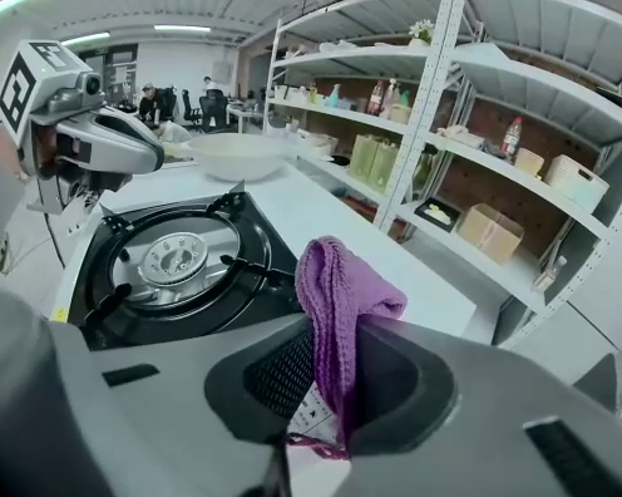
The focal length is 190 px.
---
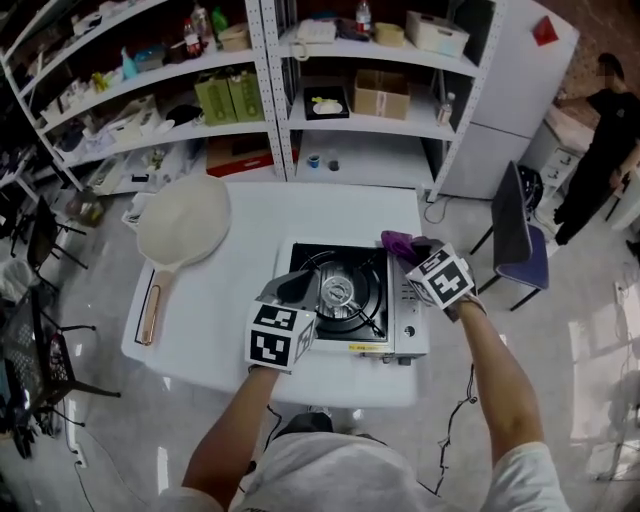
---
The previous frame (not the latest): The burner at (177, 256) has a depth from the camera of 18 cm.
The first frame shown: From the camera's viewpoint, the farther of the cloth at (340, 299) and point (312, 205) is point (312, 205).
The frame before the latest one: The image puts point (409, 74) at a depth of 94 cm.
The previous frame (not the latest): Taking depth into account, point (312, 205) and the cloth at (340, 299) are 39 cm apart.
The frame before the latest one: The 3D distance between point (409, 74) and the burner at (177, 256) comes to 173 cm.
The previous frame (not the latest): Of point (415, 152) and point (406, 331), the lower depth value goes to point (406, 331).
